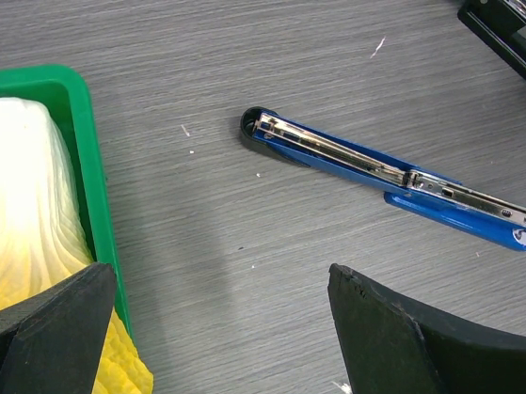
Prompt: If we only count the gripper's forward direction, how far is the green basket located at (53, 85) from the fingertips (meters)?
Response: ~0.125 meters.

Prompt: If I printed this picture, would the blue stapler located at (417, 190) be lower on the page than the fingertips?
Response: No.

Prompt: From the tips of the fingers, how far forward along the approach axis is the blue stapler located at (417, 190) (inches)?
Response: ~4.9 inches.

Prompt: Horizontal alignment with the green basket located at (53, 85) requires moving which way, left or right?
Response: Left.

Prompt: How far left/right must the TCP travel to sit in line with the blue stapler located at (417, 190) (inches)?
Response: Right 6.0 inches.

